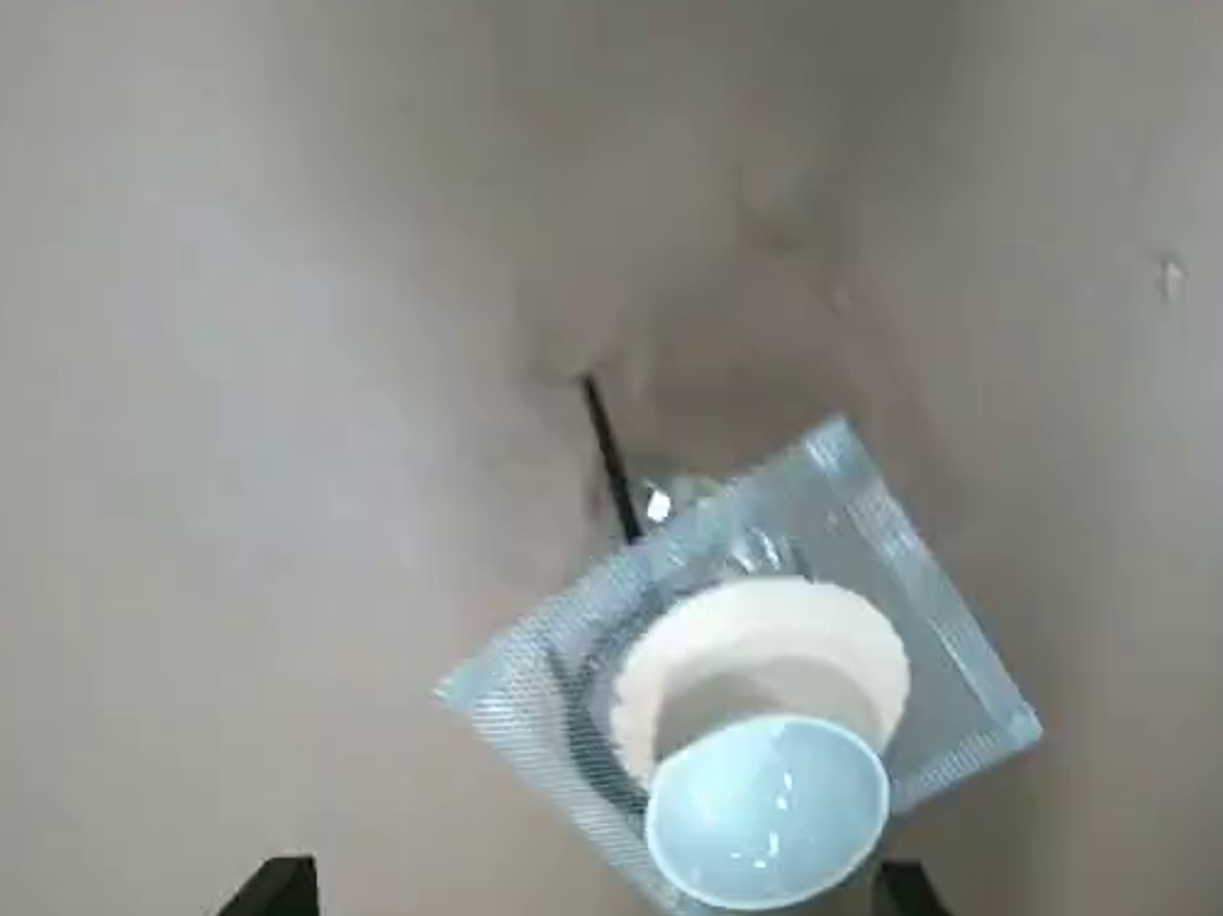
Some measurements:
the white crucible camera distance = 25.1 cm
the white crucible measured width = 6.6 cm
